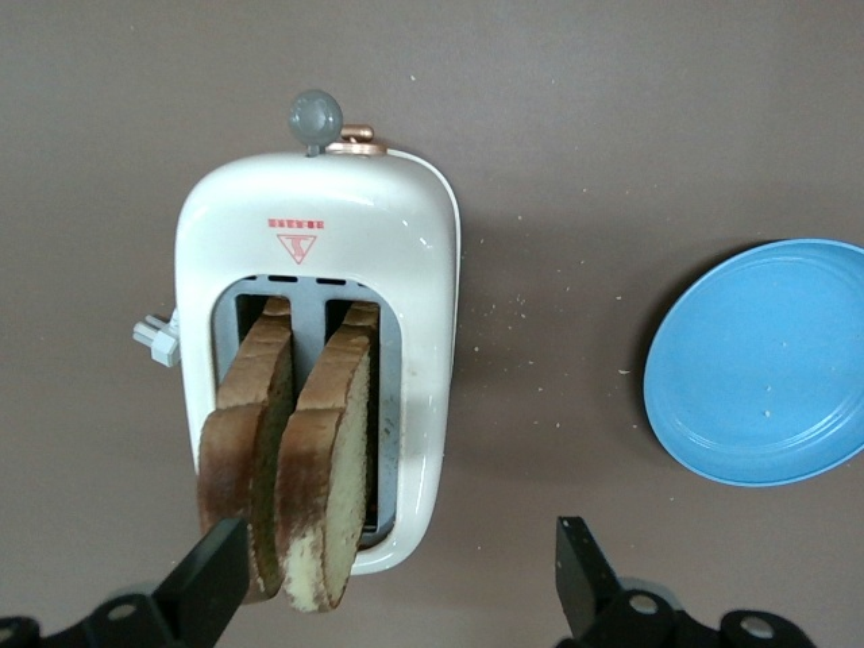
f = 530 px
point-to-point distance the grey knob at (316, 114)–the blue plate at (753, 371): 37.0 centimeters
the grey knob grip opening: 2.3 centimeters
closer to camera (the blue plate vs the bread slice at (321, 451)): the bread slice
